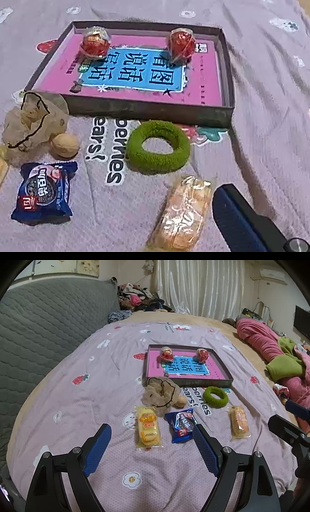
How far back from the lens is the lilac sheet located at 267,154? Approximately 33.6 cm.
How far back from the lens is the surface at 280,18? Approximately 61.9 cm.
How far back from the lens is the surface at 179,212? Approximately 25.5 cm.
